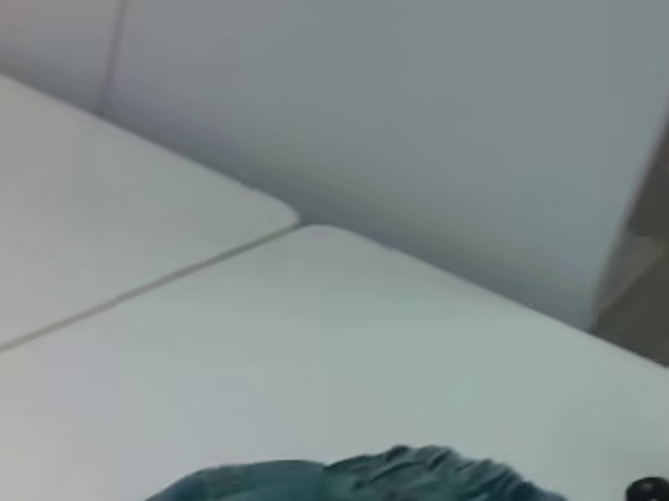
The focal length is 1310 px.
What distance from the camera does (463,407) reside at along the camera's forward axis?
27.36 inches

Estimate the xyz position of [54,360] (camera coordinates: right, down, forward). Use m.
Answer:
(-0.133, 0.053, 0.627)

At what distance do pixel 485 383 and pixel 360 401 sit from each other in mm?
92

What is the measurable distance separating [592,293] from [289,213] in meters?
0.214

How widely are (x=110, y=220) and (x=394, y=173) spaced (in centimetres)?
21.6

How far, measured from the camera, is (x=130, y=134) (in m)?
0.966

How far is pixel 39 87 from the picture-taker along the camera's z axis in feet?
3.362

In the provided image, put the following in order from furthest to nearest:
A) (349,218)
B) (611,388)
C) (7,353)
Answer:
(349,218) → (611,388) → (7,353)

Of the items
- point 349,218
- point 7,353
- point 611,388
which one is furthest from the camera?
point 349,218

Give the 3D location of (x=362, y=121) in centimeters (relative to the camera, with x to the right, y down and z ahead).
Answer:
(2.0, -9.0, 92.4)

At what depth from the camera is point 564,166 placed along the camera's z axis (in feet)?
2.857

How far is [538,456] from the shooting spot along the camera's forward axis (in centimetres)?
66.5

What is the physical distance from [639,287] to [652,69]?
215.7 cm

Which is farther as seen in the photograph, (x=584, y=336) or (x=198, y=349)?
(x=584, y=336)

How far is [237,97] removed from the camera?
96.2cm

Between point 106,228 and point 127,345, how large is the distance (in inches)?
5.84

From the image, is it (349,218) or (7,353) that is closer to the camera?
(7,353)

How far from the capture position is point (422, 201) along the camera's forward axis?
3.014 ft

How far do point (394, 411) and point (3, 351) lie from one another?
0.642ft

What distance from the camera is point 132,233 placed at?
2.614 ft

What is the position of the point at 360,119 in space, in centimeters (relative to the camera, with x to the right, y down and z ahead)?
(1.8, -9.2, 92.5)

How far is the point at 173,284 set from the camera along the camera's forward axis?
742 mm
